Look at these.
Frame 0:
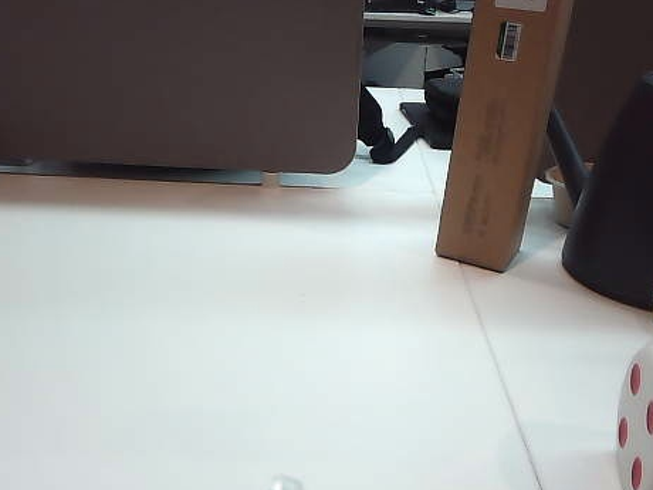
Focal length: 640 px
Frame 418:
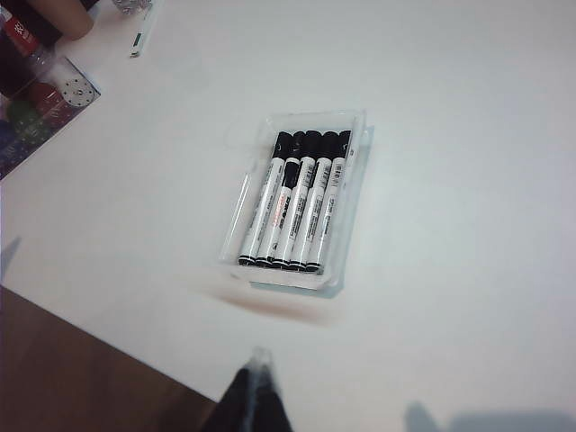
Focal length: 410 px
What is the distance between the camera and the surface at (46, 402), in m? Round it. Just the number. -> 0.36
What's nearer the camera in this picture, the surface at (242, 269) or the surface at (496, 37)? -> surface at (242, 269)
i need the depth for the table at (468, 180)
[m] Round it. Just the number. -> 0.34
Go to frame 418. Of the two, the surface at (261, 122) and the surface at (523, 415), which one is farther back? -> surface at (261, 122)
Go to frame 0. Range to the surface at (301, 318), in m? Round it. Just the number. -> 0.50
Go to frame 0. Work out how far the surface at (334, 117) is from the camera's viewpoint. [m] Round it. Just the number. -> 0.73
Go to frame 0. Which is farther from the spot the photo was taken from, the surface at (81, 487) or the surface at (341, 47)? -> surface at (341, 47)
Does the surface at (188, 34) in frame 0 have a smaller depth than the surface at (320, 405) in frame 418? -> no
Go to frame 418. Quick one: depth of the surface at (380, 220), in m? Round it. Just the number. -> 0.34
